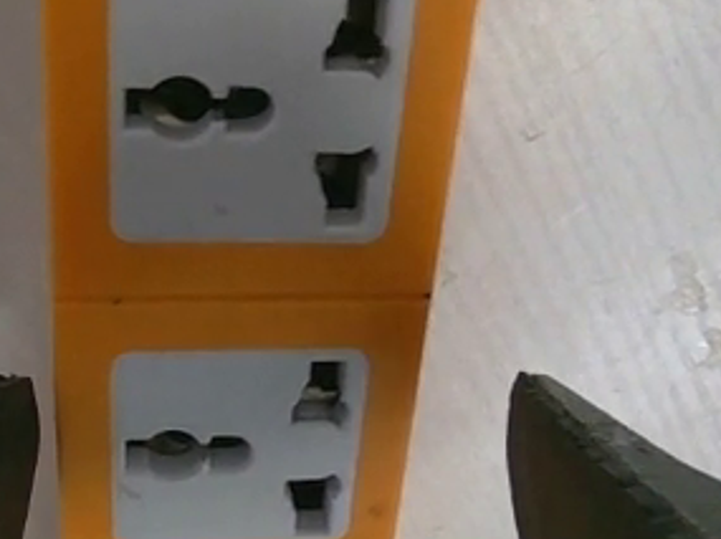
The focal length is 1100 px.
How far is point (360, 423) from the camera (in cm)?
14.7
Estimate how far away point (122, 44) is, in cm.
12.0
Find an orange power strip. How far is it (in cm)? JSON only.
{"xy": [254, 279], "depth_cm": 13.5}
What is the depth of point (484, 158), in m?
0.16
